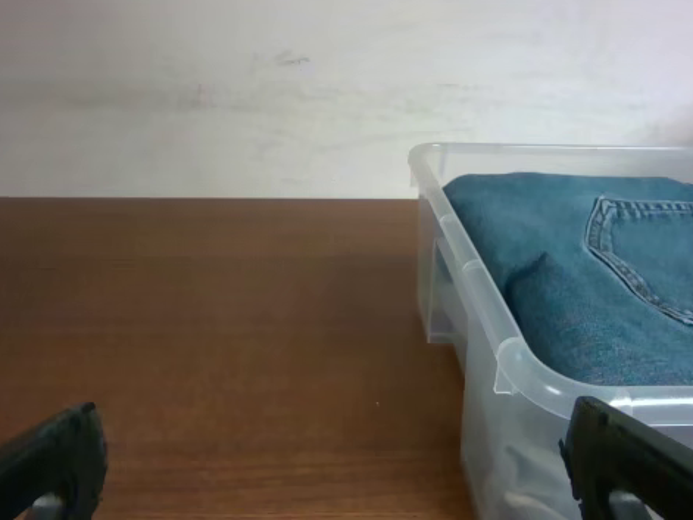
Give the straight-line distance between the blue cloth near x=648, y=267 and the tool tip. Tell me briefly.
=> 0.275 meters.
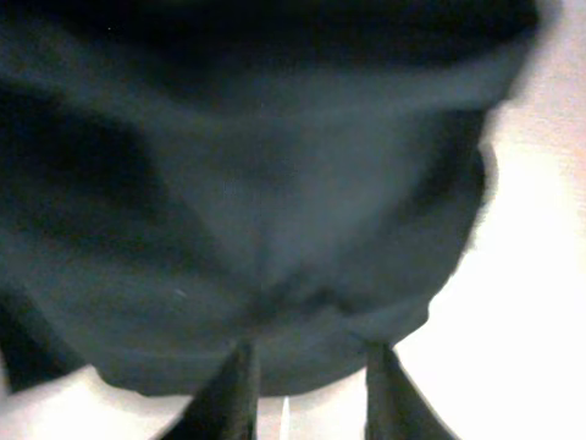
Give the straight-line distance between the black garment near x=198, y=166 and the tool tip. Tell me briefly.
=> 0.083 meters.
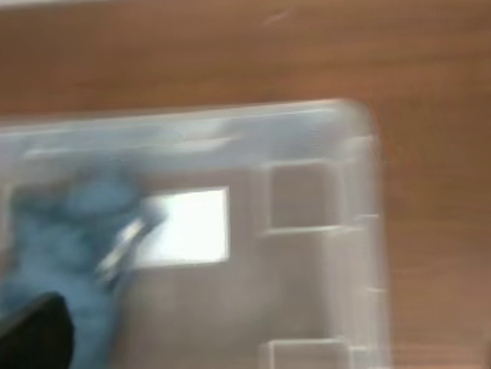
Give the straight-line distance between the container near x=255, y=299 and the tool tip. Tell me briefly.
=> 0.372 meters.
